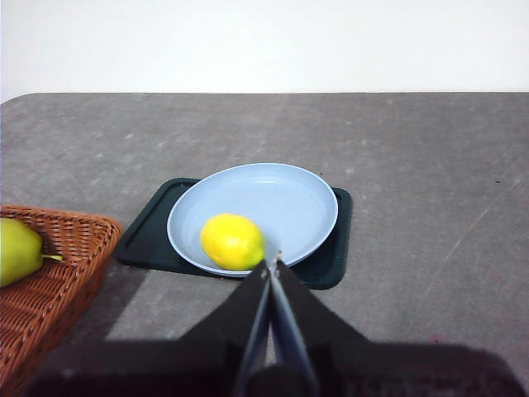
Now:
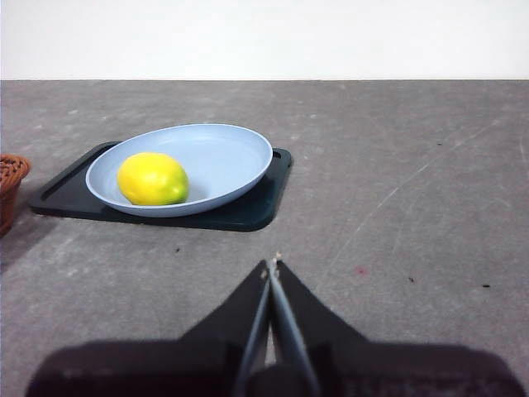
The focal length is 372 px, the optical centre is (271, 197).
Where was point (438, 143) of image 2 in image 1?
[496, 180]
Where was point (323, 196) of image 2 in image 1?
[388, 247]
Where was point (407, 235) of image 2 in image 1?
[477, 298]
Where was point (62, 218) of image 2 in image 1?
[148, 270]
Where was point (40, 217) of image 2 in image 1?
[127, 268]
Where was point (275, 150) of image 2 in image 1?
[335, 191]
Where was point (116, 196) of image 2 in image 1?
[197, 253]
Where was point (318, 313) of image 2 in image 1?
on the gripper
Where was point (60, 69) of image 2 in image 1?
[106, 83]
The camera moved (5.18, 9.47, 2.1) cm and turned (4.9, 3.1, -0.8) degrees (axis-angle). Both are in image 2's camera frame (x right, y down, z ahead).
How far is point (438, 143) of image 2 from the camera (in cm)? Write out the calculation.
Match in image 1: (496, 180)
Lens distortion: small
Corrected for the turn = (496, 180) rotated by (-4.9, -3.1, 0.8) degrees = (469, 215)
Disparity in y = 215 - 143 = 72 px
Pixels from centre = 215 - 197 = 18 px
Depth = (focal length × move down - pixels from centre × move ahead) / disparity = (372 × 9.47 - 18 × 2.1) / 72 = (3522.84 - 37.8) / 72 = 3485.04 / 72 = 48.4 cm
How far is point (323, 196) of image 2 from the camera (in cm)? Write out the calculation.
Match in image 1: (388, 247)
Lens distortion: small
Corrected for the turn = (388, 247) rotated by (-4.9, -3.1, 0.8) degrees = (367, 280)
Disparity in y = 280 - 196 = 84 px
Pixels from centre = 280 - 197 = 83 px
Depth = (focal length × move down - pixels from centre × move ahead) / disparity = (372 × 9.47 - 83 × 2.1) / 84 = (3522.84 - 174.3) / 84 = 3348.54 / 84 = 39.9 cm
